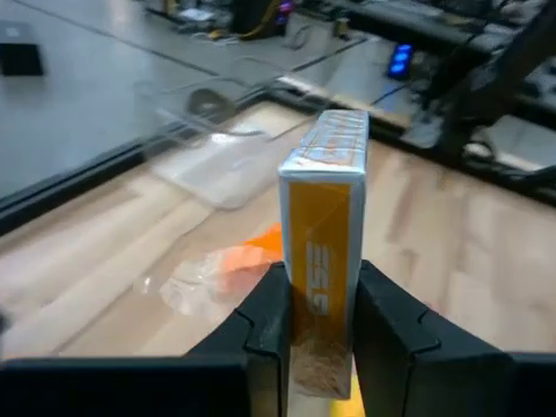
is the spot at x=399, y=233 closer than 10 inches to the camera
No.
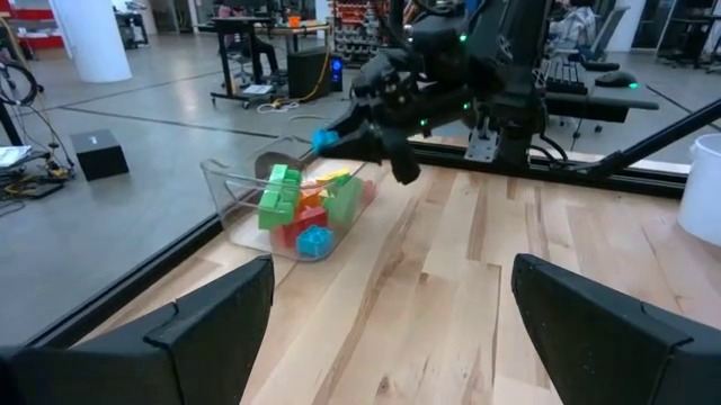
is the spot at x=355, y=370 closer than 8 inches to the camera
No.
